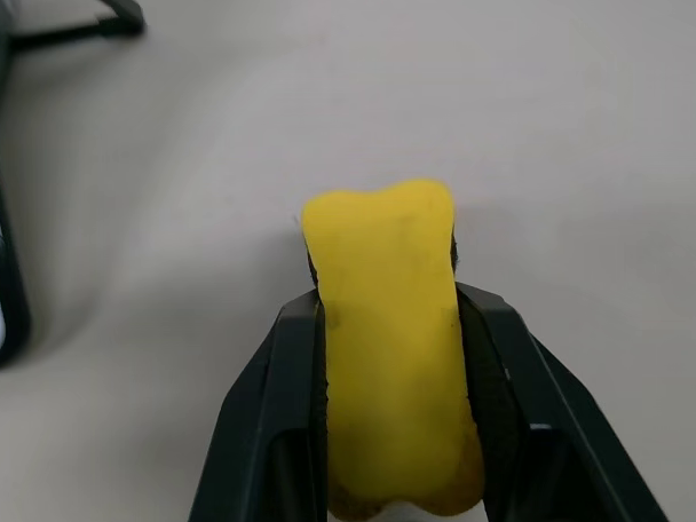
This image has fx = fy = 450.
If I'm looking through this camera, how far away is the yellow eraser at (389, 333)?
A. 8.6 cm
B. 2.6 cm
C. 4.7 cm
A. 8.6 cm
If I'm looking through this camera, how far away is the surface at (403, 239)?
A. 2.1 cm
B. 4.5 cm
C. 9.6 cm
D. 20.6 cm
C. 9.6 cm
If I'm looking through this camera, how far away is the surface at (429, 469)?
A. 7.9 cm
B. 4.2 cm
A. 7.9 cm
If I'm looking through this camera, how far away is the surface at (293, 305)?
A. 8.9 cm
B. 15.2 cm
A. 8.9 cm
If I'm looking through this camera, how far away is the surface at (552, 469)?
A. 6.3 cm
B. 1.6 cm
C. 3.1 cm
A. 6.3 cm
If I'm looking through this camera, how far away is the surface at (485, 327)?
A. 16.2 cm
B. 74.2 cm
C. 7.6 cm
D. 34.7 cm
C. 7.6 cm
